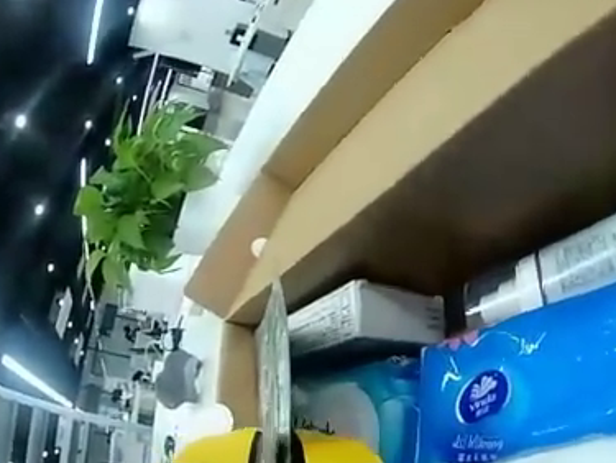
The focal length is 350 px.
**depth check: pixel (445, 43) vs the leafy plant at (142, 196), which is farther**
the leafy plant at (142, 196)

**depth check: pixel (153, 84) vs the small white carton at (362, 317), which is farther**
pixel (153, 84)

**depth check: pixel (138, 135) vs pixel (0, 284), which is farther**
pixel (0, 284)

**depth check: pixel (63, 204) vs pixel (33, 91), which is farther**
pixel (63, 204)

